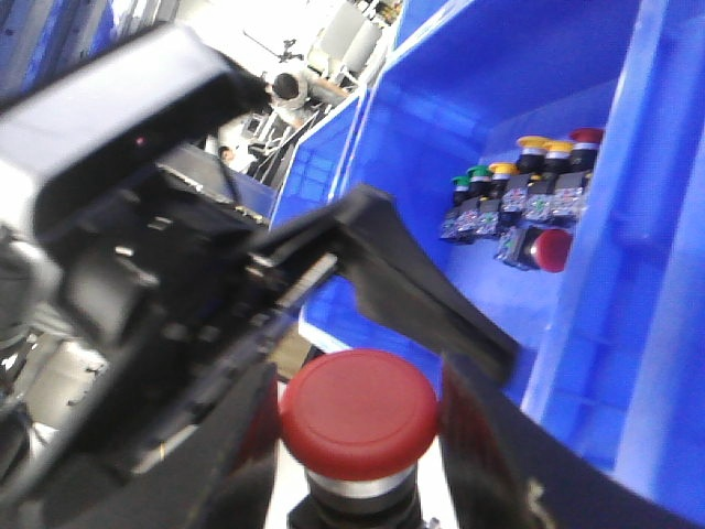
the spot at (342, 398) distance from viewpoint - 12 centimeters
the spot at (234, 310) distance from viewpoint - 17 centimeters
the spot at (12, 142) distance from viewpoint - 13 centimeters
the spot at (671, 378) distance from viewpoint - 16 centimeters
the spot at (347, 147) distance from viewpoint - 66 centimeters
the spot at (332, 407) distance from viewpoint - 11 centimeters
